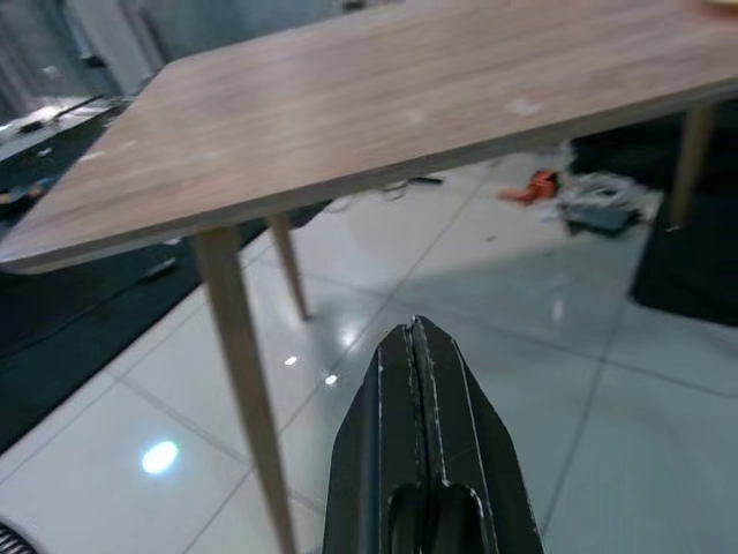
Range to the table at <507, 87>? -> 39.9 centimetres
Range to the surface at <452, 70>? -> 46.4 centimetres
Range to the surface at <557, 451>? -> 79.6 centimetres
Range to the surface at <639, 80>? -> 34.7 centimetres
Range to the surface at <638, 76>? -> 35.4 centimetres
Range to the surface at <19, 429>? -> 105.5 centimetres
